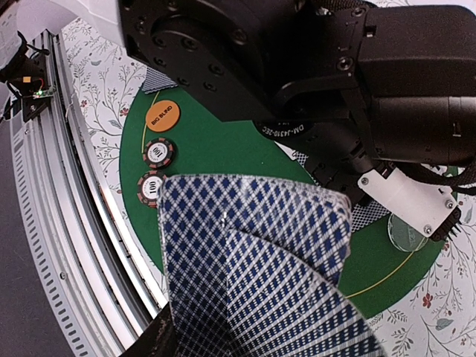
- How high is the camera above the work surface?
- 28.1 cm
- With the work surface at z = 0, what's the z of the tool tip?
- 17.7 cm
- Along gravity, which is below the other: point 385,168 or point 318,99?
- point 385,168
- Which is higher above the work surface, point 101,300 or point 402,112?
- point 402,112
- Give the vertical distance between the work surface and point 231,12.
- 23.4 cm
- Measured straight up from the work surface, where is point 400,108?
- 20.5 cm
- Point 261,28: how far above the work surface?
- 22.6 cm
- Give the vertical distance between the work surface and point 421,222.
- 11.6 cm
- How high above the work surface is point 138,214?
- 0.0 cm
